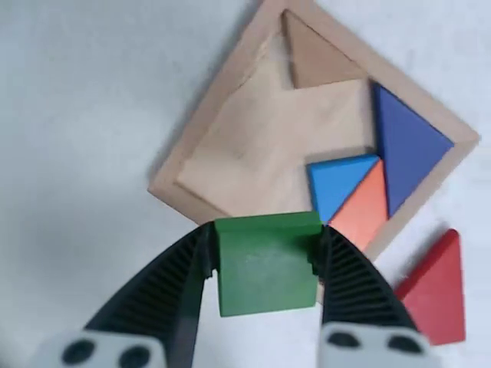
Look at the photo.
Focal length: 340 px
Report the depth value at the table @ <77, 115>. -> It's roughly 6.9 in from the lens.
So how far away from us is the square wooden tray @ <253, 138> in this picture? -> Its depth is about 6.9 in.
How much jaw opening does the green square @ <267, 269> require? -> Around 1.4 in across.
